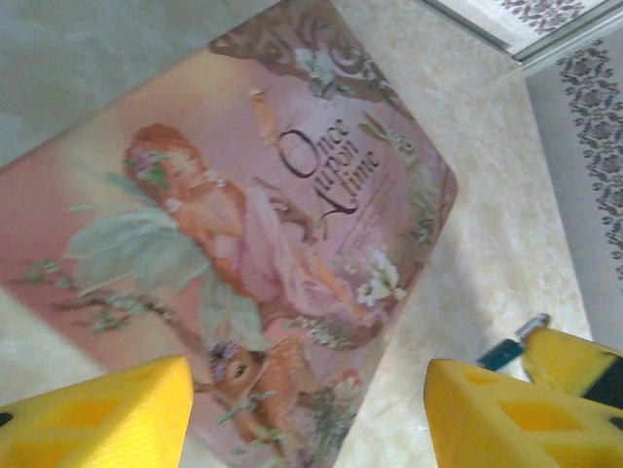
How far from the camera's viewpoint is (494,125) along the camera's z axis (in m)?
0.557

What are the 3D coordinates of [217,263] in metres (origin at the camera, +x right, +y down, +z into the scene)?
(-0.037, 0.011, 0.163)

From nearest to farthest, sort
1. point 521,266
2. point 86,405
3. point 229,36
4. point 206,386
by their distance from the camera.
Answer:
point 86,405 < point 206,386 < point 229,36 < point 521,266

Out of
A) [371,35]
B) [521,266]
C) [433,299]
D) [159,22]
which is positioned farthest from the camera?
[521,266]

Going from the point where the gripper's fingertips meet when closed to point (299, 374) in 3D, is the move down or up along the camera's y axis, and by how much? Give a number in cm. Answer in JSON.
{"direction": "down", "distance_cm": 2.8}

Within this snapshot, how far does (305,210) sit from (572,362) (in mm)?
173

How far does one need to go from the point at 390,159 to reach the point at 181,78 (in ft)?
0.453

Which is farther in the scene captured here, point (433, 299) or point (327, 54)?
point (433, 299)

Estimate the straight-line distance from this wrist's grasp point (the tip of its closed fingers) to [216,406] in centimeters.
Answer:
7.3

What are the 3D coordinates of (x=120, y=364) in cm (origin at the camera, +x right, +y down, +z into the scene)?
(-6.5, 4.5, 13.4)

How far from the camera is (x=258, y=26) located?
0.683 feet

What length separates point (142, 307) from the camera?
0.463 feet

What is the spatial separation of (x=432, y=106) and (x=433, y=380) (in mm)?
441

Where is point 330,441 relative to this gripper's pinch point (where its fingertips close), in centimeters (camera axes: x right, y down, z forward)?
(1.1, 6.0, 8.2)

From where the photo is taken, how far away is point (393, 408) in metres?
0.318

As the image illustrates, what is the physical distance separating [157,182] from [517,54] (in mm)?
795

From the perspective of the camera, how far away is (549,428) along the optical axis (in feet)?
0.231

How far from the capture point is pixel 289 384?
17.0cm

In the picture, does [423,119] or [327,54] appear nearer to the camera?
[327,54]

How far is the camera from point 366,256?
0.219 meters

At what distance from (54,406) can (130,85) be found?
0.231 metres

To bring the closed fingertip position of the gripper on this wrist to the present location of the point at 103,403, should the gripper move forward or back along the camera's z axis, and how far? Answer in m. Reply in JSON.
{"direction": "back", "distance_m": 0.023}

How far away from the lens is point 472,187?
0.479 m

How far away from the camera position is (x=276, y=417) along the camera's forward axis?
16.3 cm

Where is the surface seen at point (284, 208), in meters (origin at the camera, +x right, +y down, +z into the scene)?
(-0.010, -0.015, 0.192)

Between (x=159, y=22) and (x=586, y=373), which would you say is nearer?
(x=586, y=373)

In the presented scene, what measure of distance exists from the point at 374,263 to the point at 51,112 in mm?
204
